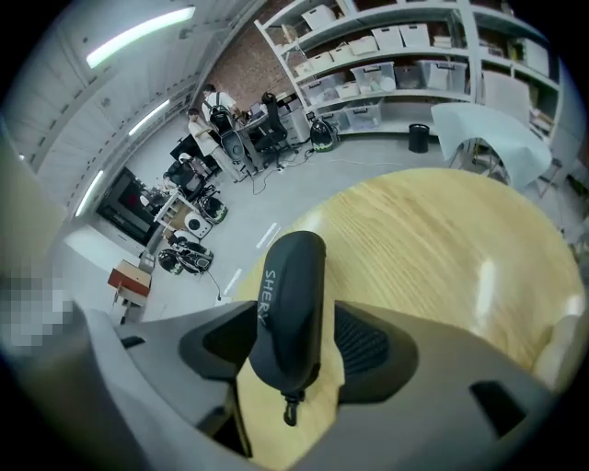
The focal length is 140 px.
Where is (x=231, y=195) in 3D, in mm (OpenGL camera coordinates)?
(-1127, 651, -2343)

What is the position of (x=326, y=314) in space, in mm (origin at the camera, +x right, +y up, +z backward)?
(35, -91, -137)

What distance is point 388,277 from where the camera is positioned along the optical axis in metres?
0.125

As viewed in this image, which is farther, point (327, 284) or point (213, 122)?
point (213, 122)

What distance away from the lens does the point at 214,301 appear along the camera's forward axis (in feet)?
3.777

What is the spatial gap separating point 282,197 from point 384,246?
5.022 feet

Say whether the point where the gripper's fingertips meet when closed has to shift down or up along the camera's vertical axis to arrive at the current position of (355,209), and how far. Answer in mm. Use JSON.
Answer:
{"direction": "up", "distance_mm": 86}

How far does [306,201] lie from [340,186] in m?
0.366

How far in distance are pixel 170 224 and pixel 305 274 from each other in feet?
8.390

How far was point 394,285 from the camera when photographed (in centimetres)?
11.8

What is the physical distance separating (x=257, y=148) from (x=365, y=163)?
169.1 centimetres

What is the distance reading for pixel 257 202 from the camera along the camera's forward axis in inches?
70.02

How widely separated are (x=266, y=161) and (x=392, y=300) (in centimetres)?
278.8

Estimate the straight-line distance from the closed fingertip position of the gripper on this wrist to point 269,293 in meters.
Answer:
0.014

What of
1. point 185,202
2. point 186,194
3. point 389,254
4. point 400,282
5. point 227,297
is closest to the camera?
point 400,282

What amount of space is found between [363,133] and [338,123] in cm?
44.9

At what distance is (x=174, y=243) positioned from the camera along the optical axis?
1299 mm

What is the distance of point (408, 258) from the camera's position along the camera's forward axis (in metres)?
0.125

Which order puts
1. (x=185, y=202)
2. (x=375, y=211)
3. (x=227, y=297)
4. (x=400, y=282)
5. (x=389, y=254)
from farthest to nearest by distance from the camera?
(x=185, y=202), (x=227, y=297), (x=375, y=211), (x=389, y=254), (x=400, y=282)

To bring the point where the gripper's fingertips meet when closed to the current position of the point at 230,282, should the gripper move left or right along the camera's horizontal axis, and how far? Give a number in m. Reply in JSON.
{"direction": "left", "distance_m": 0.600}

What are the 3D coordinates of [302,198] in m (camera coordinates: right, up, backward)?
(0.088, 0.348, -1.427)

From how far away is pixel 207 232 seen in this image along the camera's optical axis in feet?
6.445

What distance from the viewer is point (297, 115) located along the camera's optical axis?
73.32 inches

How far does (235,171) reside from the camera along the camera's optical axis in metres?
2.413

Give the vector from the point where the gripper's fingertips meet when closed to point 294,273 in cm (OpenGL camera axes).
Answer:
(0.8, 1.8, -0.5)

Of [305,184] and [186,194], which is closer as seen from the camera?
[305,184]

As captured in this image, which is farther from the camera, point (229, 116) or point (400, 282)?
point (229, 116)
